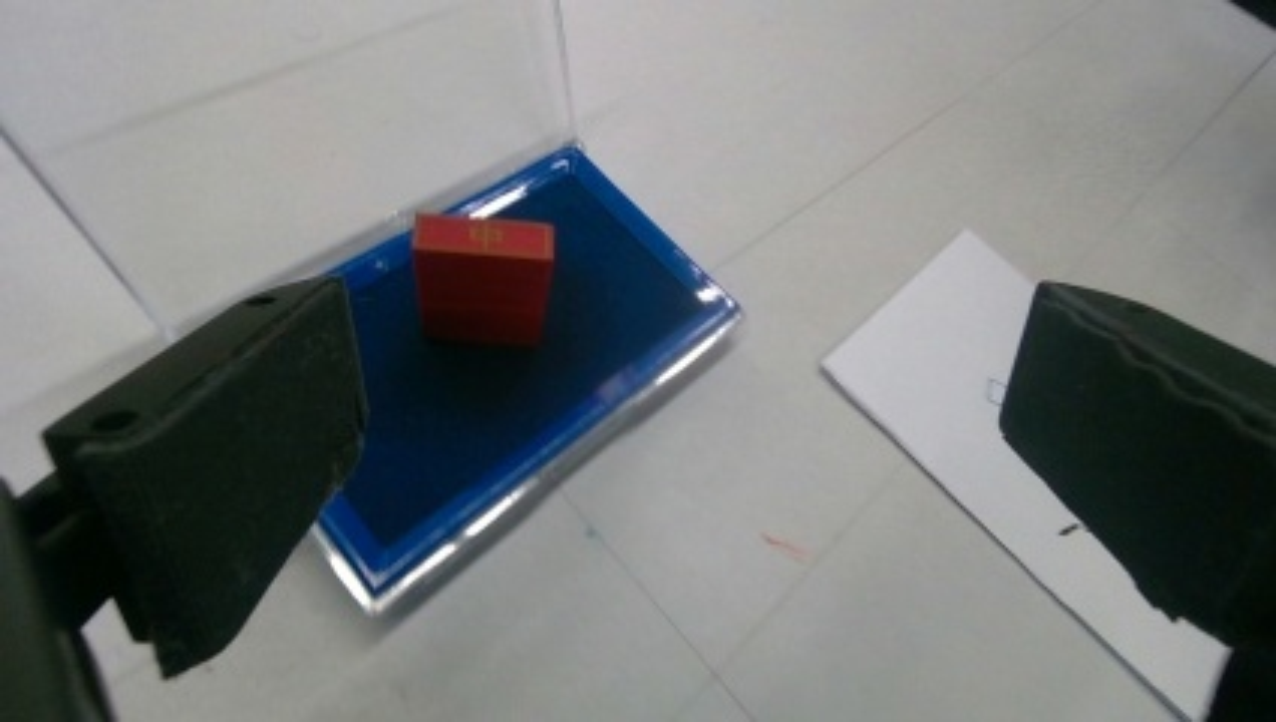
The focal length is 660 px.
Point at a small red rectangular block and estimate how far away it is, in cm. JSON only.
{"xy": [486, 278], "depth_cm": 15.9}
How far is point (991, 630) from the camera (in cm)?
19.2
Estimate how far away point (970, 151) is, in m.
0.299
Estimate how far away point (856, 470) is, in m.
0.208
